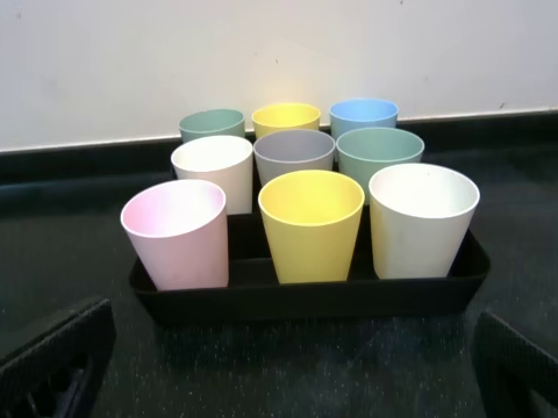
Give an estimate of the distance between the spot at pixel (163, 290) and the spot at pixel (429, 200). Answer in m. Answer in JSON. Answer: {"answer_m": 0.227}
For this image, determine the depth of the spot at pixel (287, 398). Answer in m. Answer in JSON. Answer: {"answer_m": 0.242}
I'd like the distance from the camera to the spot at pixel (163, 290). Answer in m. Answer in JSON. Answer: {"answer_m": 0.276}
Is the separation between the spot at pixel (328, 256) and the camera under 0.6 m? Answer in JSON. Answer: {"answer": true}
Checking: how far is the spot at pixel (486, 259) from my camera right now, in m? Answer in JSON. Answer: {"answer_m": 0.281}
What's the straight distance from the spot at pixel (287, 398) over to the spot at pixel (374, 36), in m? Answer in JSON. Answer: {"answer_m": 0.429}
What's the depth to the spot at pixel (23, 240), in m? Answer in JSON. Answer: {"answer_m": 0.422}
